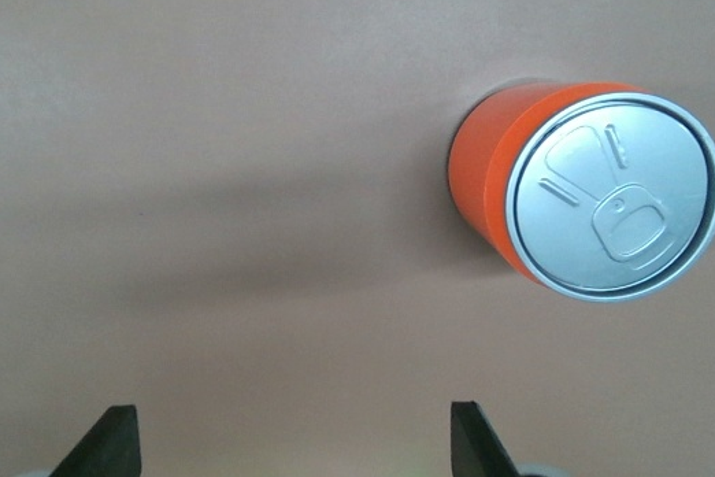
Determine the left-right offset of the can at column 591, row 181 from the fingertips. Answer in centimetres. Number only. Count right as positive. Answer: +21.1
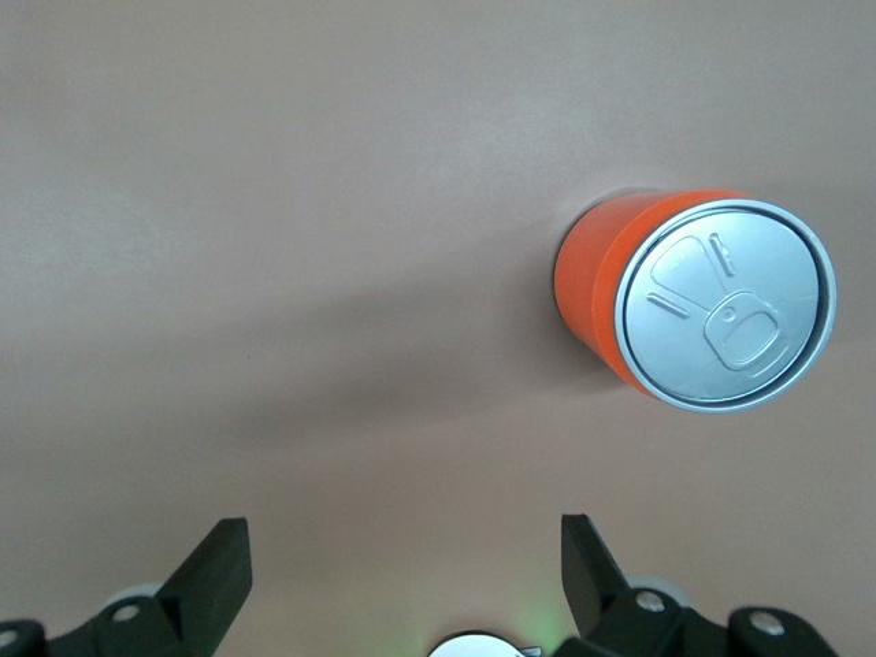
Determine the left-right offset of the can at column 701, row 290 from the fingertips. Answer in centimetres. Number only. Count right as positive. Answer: +20.7
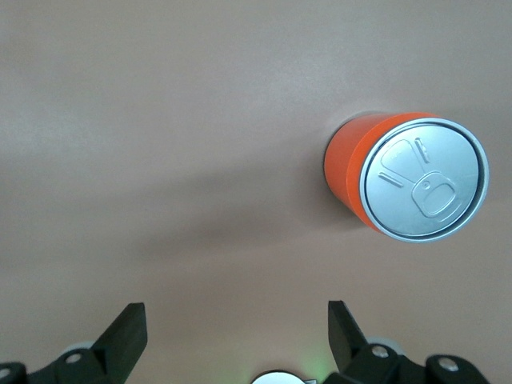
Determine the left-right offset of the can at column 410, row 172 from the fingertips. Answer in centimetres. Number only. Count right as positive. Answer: +20.8
